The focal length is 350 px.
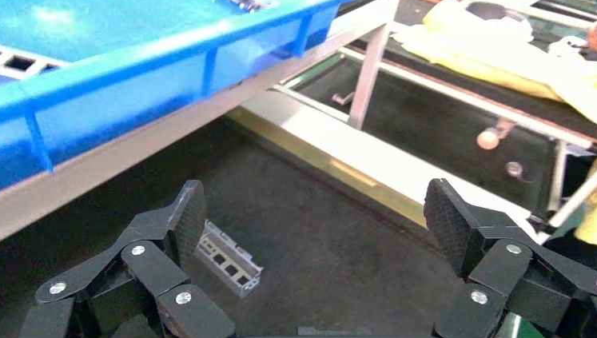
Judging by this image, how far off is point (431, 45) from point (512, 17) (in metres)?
0.661

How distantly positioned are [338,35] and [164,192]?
33.3 cm

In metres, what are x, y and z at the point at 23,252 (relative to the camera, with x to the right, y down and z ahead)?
(-0.295, 0.089, 0.365)

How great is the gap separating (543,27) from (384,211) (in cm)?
143.4

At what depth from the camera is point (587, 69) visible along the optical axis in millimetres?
897

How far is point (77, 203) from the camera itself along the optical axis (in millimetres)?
418

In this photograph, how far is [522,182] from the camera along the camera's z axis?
4.273 ft

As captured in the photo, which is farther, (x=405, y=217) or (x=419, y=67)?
(x=419, y=67)

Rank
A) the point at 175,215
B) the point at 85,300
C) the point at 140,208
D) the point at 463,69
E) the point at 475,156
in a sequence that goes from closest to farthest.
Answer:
the point at 85,300, the point at 175,215, the point at 140,208, the point at 463,69, the point at 475,156

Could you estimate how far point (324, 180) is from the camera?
538 millimetres

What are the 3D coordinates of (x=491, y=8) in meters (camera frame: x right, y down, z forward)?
(0.803, -0.672, 1.458)

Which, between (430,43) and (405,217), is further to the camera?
(430,43)

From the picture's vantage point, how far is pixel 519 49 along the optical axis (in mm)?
951

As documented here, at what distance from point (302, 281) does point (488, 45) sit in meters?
0.875

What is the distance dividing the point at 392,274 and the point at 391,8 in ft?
1.636

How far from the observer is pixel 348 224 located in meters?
0.495

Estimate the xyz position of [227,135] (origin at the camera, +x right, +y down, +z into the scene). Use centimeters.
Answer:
(-11.4, -5.4, 55.8)

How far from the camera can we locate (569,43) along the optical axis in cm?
124.1

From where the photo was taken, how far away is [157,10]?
0.375 meters

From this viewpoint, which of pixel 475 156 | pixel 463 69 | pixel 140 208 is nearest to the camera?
pixel 140 208

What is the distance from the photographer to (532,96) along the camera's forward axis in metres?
0.927

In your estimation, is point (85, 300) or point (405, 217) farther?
point (405, 217)

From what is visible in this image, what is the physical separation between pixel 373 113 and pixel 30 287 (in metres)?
1.239
